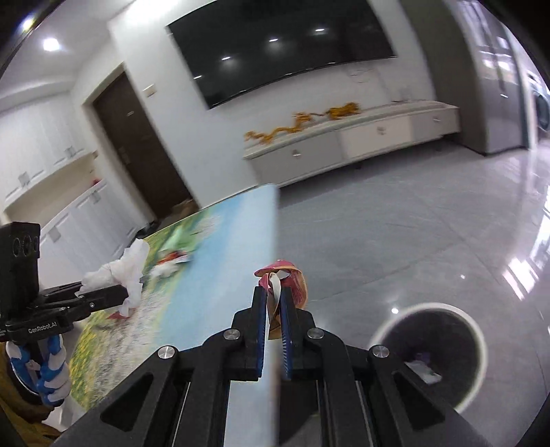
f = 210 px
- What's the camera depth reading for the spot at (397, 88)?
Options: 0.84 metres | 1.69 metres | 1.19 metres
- 1.19 metres
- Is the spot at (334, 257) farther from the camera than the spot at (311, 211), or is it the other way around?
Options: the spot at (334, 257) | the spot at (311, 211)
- the spot at (311, 211)
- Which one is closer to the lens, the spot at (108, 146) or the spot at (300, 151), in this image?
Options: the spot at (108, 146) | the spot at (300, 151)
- the spot at (300, 151)
